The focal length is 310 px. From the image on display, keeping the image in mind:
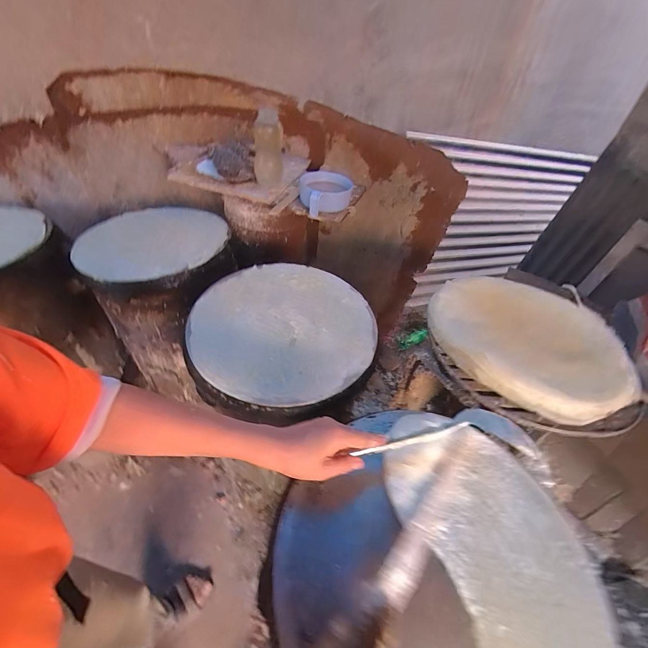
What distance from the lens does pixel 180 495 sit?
1160 millimetres

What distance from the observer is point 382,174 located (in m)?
1.096

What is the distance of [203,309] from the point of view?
24.96 inches

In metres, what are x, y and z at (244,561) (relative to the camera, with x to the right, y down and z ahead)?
(-0.263, 0.785, 1.031)

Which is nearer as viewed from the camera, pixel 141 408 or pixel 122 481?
pixel 141 408

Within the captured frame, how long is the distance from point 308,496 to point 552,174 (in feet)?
7.171

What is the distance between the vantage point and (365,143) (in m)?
1.044

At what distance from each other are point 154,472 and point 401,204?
4.479ft

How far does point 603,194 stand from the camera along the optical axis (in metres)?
1.179

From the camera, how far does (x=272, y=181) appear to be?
96.2 centimetres

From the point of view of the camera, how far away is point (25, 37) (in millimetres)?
1018

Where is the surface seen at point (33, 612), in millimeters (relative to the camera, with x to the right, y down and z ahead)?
(-196, 195, 211)

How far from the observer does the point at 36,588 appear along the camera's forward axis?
21.5cm

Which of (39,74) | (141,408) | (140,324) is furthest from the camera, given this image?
(39,74)

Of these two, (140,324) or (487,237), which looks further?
(487,237)

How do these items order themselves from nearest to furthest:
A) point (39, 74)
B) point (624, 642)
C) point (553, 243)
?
point (624, 642) → point (39, 74) → point (553, 243)

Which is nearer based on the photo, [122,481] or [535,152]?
[122,481]

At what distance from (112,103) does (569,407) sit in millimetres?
1464

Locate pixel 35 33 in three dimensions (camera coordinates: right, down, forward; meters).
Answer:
(-0.934, -0.941, 1.012)

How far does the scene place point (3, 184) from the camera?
3.189 ft

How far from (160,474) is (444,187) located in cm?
144.9

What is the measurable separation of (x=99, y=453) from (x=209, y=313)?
3.325ft
